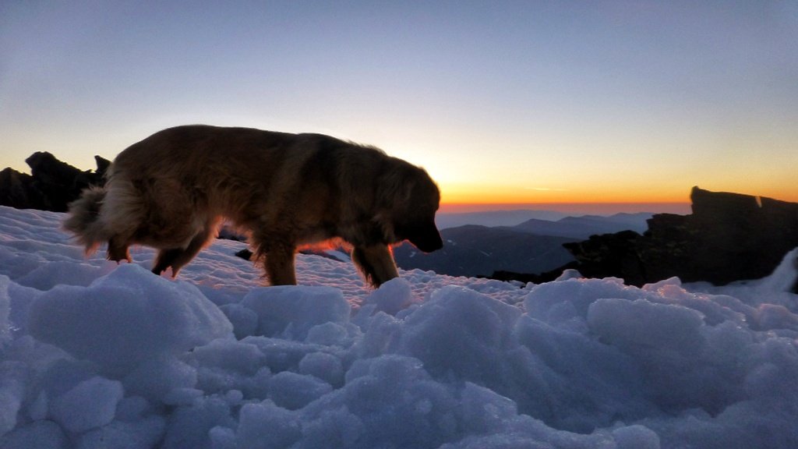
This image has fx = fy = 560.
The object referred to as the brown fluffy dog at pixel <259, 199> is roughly 0.95 metres long.
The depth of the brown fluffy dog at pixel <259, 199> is 1.47 metres.
